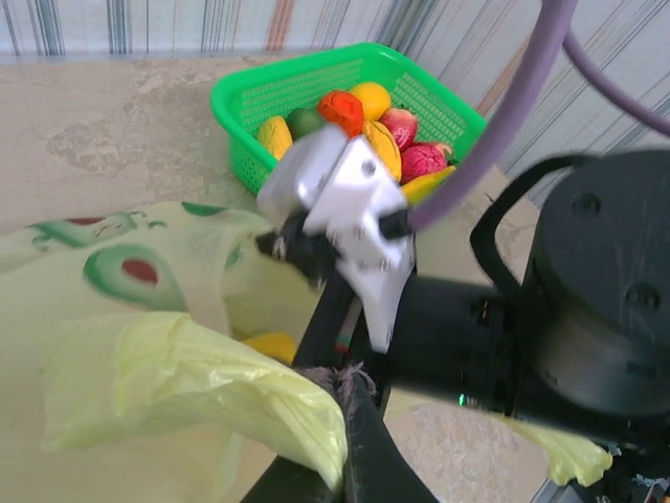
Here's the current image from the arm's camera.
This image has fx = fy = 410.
Operator: Need the closer of the spot at (584, 82) and the spot at (69, 61) to the camera.
Robot: the spot at (69, 61)
Operator: What distance separates the spot at (546, 233) from the spot at (421, 111)?
Robot: 589 millimeters
Operator: The spot at (447, 395) is how far from the spot at (584, 82)?
Robot: 690 millimeters
Operator: Is the spot at (546, 233) farther from the camera than the spot at (428, 107)?
Robot: no
Operator: Given 100 millimeters, is the spot at (447, 395) nearer the camera than that?
Robot: no
Operator: Does the camera see the spot at (421, 111) from a shorter distance than the spot at (364, 445)?
Robot: no
Operator: So how far is the spot at (69, 61) from the spot at (428, 107)?
Robot: 505 millimeters
